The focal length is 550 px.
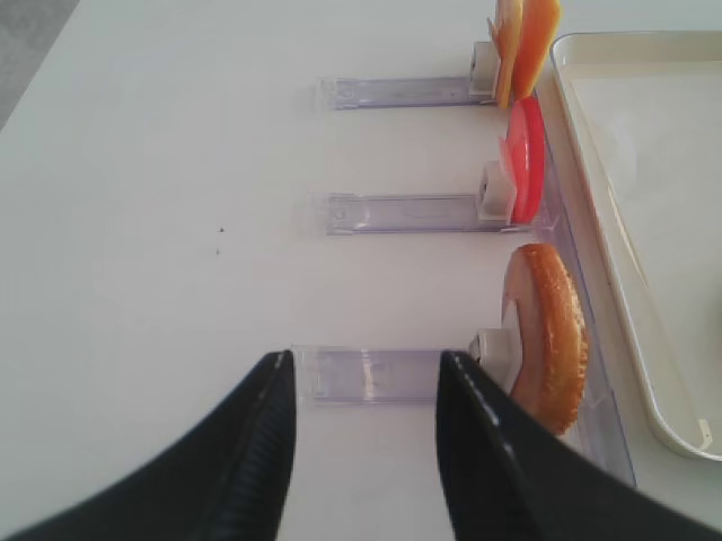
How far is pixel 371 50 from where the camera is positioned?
0.522 meters

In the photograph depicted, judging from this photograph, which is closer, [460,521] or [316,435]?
[460,521]

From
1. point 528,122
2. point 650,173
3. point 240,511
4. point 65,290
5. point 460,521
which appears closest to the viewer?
point 240,511

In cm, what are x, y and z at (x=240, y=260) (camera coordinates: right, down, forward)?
(-8.5, 1.0, 38.5)

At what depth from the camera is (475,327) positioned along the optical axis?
34.6 centimetres

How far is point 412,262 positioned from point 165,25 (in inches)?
14.89

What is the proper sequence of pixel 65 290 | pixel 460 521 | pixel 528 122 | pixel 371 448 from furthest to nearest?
pixel 65 290 → pixel 528 122 → pixel 371 448 → pixel 460 521

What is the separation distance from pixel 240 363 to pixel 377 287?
99mm

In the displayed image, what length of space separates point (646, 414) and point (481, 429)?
0.883ft

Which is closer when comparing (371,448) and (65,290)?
(371,448)

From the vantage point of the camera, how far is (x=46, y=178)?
0.440 metres

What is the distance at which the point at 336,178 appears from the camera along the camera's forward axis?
1.399 ft

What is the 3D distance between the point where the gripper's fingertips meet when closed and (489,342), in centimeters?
18.5

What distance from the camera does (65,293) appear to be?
375 mm

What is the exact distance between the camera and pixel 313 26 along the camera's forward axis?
549mm

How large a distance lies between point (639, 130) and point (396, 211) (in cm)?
20.7

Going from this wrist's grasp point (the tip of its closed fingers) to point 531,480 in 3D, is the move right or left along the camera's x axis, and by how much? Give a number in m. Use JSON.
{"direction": "right", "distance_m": 0.020}

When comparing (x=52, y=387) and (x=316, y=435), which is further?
(x=52, y=387)

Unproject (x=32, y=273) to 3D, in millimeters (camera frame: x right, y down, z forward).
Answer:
(-228, 19, 386)

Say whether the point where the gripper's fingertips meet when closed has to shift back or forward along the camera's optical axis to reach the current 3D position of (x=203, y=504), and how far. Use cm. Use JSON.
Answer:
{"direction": "back", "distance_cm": 5.7}

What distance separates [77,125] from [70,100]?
0.121 feet

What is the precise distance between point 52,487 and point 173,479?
11.41 inches

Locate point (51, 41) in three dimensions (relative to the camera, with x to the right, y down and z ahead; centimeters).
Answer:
(-30.5, -20.1, 54.7)

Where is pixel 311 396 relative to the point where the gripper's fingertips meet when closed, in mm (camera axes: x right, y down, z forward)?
(-30, 60, 202)

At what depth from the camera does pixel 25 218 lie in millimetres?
416

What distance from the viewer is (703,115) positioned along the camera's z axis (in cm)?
44.5

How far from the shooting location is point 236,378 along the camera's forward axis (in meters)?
0.333
